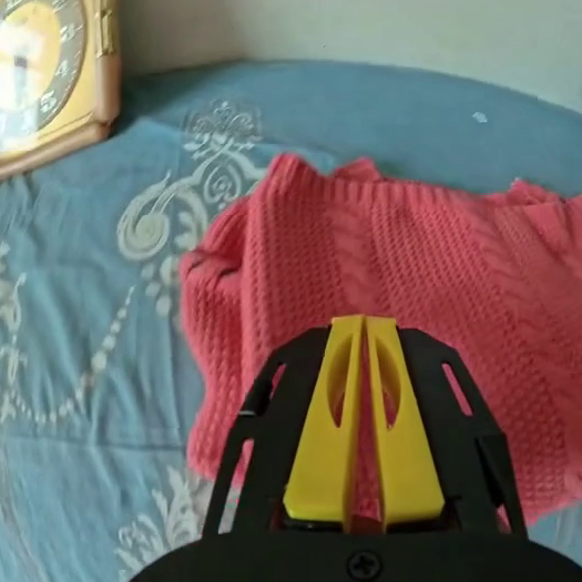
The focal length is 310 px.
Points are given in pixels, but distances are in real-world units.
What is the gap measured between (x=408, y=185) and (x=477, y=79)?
41.5 centimetres

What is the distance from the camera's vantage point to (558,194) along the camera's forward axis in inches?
14.12

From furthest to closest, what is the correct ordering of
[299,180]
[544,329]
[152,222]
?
[152,222] → [299,180] → [544,329]

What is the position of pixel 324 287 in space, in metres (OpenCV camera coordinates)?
(0.027, -0.003, 0.257)

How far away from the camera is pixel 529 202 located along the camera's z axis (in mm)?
320

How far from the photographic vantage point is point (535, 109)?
459mm

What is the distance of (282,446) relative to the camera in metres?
0.07

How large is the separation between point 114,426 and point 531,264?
45.8 centimetres

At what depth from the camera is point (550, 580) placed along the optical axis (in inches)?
1.00

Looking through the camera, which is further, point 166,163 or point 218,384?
point 166,163

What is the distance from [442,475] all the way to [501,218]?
352mm

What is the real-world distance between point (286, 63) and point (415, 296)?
498 millimetres

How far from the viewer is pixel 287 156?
0.30 meters

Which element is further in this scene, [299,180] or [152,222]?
[152,222]

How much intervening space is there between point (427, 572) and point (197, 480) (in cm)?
26.4

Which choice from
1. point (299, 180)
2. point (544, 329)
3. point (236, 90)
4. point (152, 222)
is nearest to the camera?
point (544, 329)

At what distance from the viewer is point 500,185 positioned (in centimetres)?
36.0

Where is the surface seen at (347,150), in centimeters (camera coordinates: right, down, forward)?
(6.7, -18.8, 38.8)

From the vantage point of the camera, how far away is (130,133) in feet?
1.43

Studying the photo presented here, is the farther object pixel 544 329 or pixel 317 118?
pixel 317 118

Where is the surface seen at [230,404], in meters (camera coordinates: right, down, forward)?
(-0.045, 0.078, 0.210)

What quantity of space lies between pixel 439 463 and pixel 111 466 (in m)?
0.32

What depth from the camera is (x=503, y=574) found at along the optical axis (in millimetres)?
30
